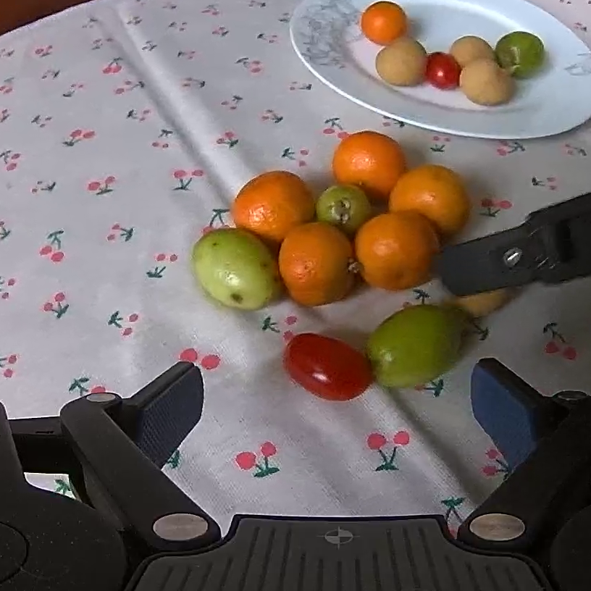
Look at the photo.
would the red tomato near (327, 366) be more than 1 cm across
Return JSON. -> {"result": true}
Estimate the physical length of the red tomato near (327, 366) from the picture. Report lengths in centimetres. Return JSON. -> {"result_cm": 3.2}
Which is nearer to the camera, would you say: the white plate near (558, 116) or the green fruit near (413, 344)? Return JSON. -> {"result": "green fruit"}
